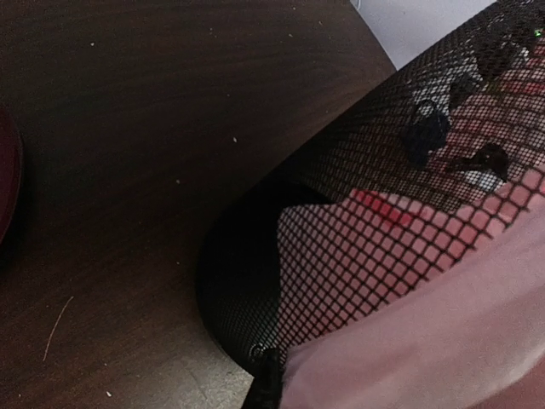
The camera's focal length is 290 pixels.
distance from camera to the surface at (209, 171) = 25.1 cm
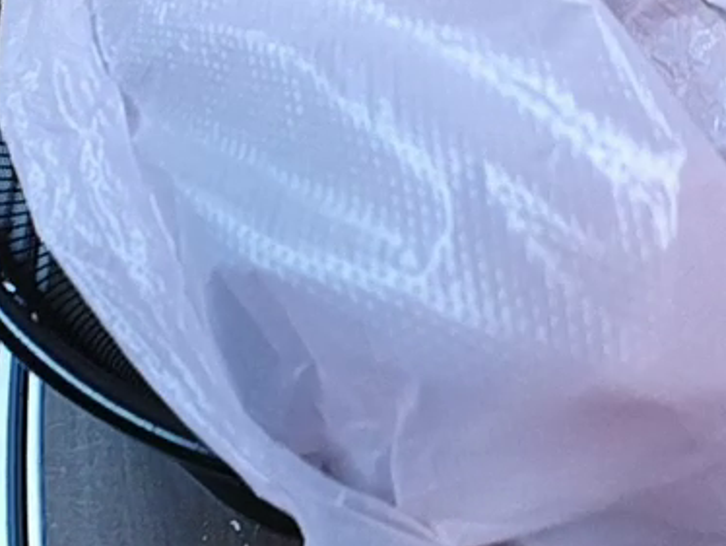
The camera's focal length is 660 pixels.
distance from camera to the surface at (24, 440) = 34.3 cm
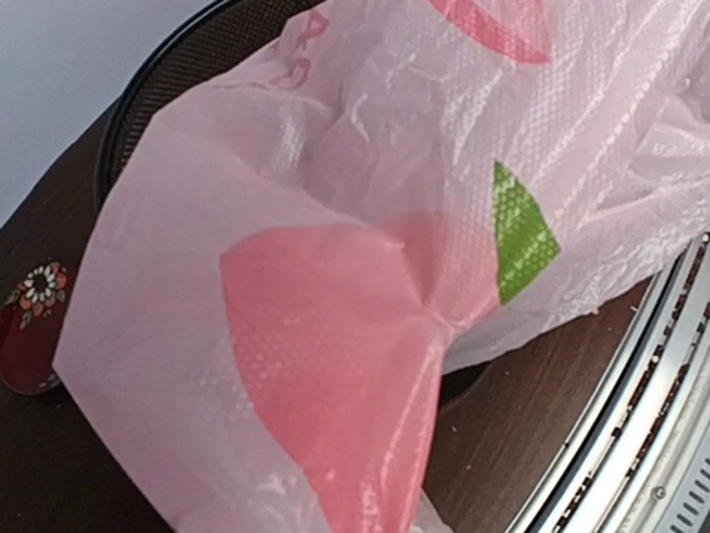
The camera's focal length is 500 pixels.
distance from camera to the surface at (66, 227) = 55.2 cm
